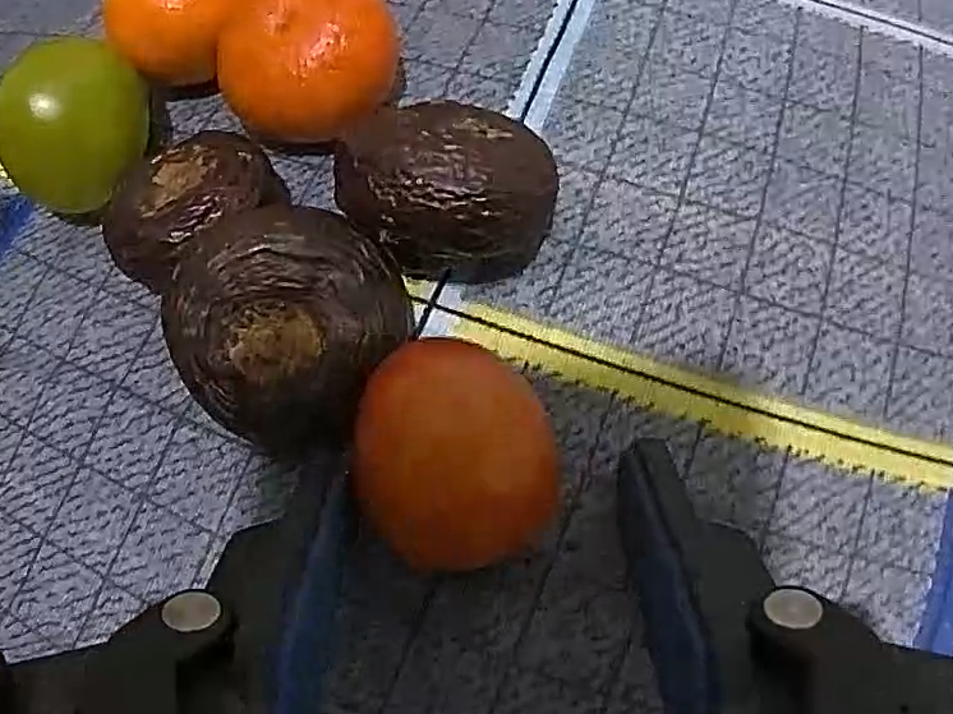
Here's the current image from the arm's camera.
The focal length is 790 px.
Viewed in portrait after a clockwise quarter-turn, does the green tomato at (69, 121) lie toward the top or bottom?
top
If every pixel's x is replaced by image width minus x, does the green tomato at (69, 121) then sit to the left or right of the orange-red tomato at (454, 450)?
right
